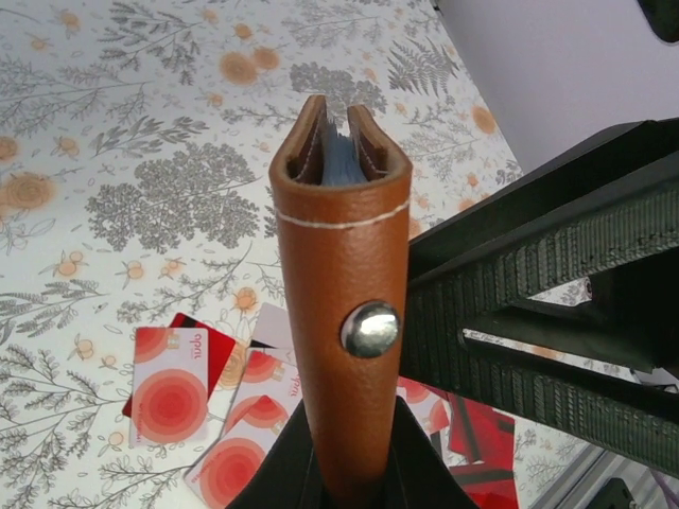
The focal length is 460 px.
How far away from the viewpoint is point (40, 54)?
15.43 inches

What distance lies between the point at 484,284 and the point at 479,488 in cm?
44.5

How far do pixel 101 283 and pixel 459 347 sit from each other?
1.110 ft

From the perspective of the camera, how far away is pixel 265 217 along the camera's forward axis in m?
0.440

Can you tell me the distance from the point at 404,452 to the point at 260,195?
39.9 cm

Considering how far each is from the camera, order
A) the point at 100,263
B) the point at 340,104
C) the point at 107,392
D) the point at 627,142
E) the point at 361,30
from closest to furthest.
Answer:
the point at 627,142 → the point at 107,392 → the point at 100,263 → the point at 340,104 → the point at 361,30

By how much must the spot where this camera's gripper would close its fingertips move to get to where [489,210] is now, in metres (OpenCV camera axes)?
(0.035, -0.045, 0.021)

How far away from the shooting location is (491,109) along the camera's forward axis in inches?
27.87

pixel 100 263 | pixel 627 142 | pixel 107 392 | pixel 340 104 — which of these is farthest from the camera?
pixel 340 104

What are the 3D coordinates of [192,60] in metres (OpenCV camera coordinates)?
(-0.148, -0.195, 0.463)

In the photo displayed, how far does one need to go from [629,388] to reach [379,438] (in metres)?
0.051

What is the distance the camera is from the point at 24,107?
37.1 cm

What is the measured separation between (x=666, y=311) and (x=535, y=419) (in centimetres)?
6.3

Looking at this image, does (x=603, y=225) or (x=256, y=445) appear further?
(x=256, y=445)

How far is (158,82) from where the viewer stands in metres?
0.436

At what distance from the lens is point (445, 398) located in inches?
18.33

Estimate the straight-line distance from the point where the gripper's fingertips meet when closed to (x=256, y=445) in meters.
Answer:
0.301

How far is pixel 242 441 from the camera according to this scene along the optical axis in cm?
36.0

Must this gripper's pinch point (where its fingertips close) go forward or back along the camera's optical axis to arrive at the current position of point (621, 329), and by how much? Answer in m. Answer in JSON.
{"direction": "forward", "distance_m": 0.026}

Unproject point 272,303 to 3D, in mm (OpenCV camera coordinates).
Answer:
(-60, 44, 413)

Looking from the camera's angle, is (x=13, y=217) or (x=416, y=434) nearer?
(x=416, y=434)

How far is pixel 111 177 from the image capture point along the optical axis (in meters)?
0.385

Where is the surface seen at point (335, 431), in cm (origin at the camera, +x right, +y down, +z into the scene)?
(0.0, 2.3, 6.0)

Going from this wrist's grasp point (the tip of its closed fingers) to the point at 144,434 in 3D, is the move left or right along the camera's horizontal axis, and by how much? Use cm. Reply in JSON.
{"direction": "left", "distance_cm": 14.4}

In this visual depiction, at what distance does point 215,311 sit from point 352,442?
1.134ft

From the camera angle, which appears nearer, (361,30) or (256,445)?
(256,445)

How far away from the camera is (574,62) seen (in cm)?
63.3
